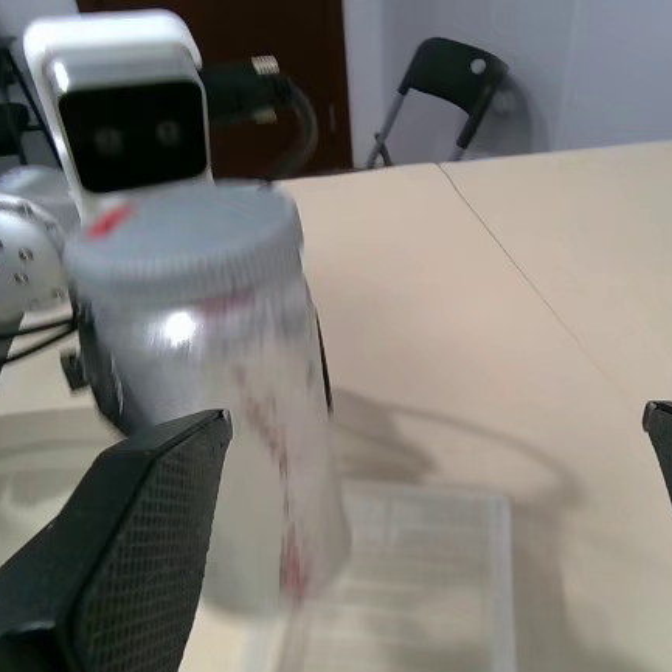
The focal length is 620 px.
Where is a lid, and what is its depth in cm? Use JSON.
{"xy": [191, 241], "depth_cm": 12.6}
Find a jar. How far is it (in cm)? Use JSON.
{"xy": [188, 280], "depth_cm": 12.2}
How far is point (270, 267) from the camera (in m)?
0.13
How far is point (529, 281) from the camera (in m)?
0.50
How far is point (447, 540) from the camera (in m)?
0.30
